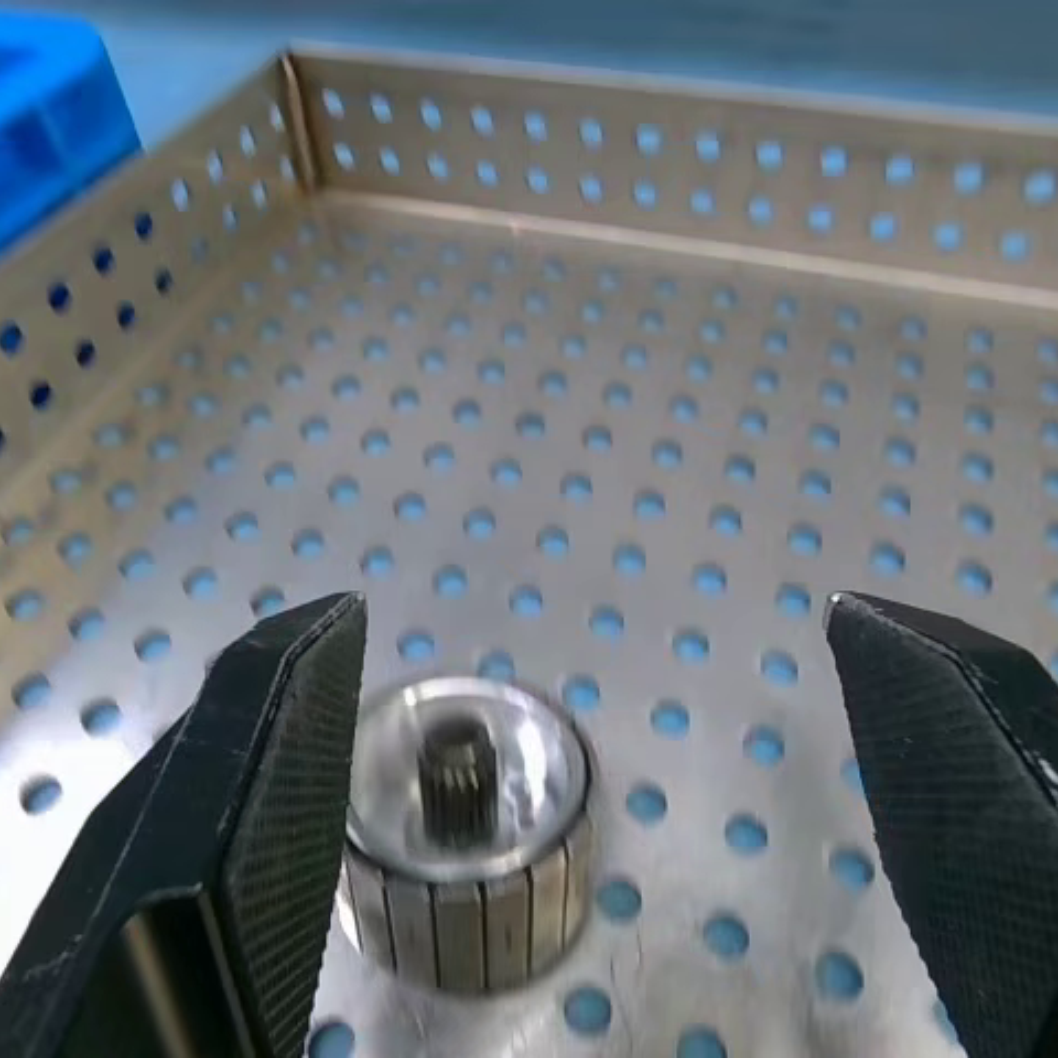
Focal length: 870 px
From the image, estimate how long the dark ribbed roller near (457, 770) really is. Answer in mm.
Probably 16 millimeters.
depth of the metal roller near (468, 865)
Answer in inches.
It's about 4.0 inches away.
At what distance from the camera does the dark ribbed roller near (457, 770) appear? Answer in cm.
Somewhere near 10.5 centimeters.
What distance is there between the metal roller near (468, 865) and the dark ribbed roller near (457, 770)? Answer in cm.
1.1 centimeters or so.
